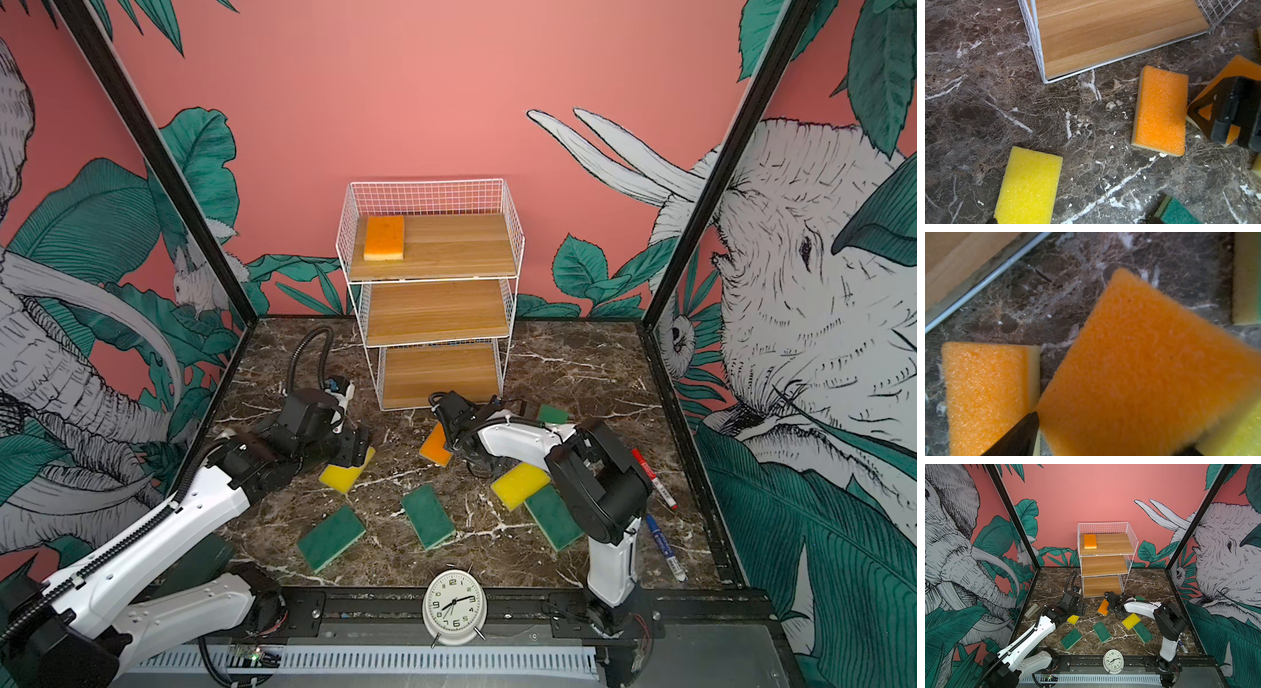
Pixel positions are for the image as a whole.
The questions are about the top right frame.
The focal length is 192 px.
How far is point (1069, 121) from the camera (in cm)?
28.7
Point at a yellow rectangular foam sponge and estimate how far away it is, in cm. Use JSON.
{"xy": [1029, 205], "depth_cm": 23.5}
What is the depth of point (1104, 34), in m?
0.31
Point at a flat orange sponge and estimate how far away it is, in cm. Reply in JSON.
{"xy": [1160, 110], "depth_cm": 27.7}
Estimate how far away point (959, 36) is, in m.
0.32
